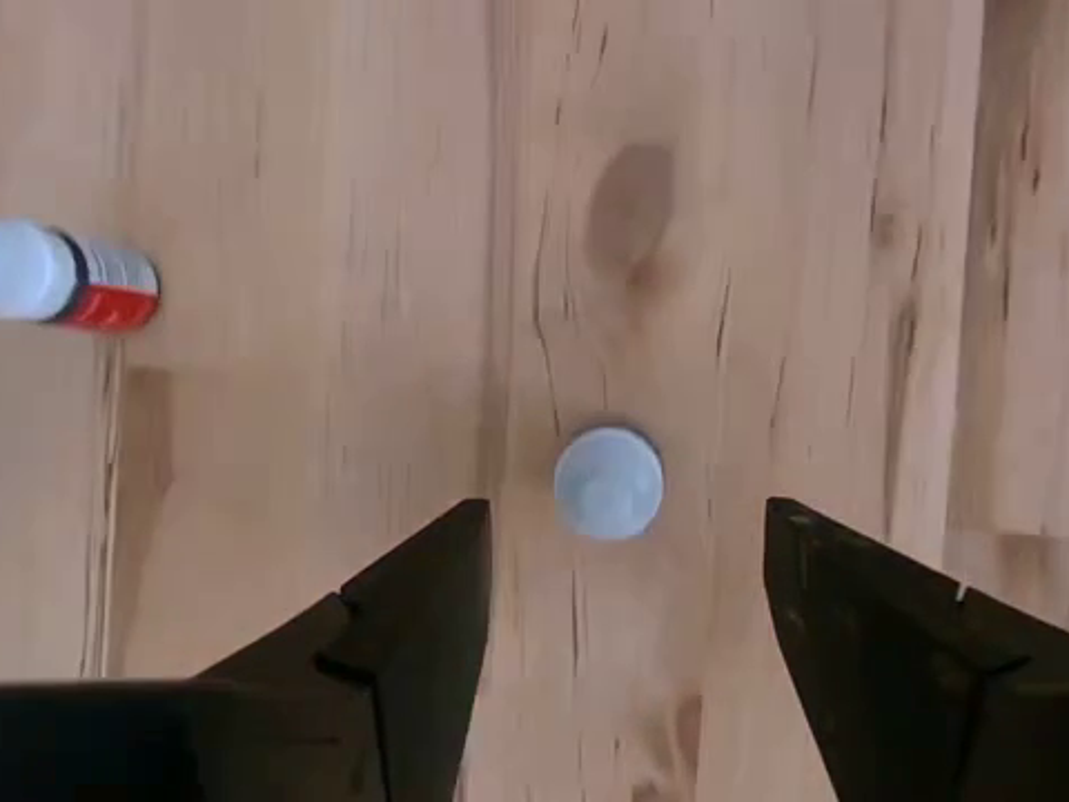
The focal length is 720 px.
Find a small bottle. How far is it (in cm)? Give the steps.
Position in the image: (7, 268)
Edge pixels: (15, 320), (28, 220)
Apparent size = sqrt((28 - 15)^2 + (320 - 220)^2) = 101 px
Real size: about 1.8 cm
Distance from the camera = focal length * real size / apparent size = 720 * 1.8 / 101 = 12.8 cm
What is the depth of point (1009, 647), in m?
0.062
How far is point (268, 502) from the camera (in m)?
0.157
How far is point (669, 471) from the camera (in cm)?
14.7
